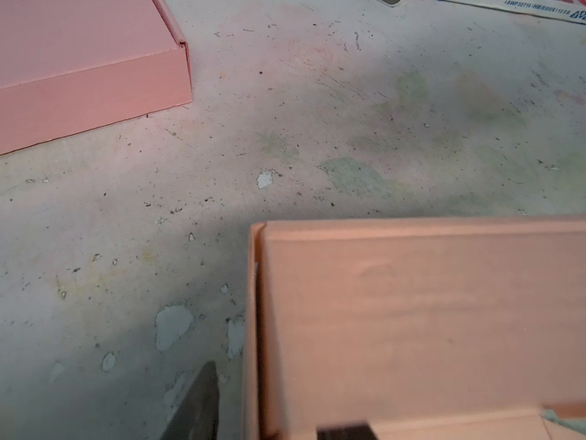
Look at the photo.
Prompt: Check: the box located at [30, 65] lies to the left of the end effector?
A) No
B) Yes
Response: B)

Prompt: What's the forward offset of the box located at [30, 65] from the fingertips along the tool axis?
A) 131 millimeters
B) 62 millimeters
Response: A)

Prompt: In the wrist image, what vertical offset does the box located at [30, 65] have from the end effector's pointing axis?
A) 81 millimeters up
B) 81 millimeters down
Response: A)

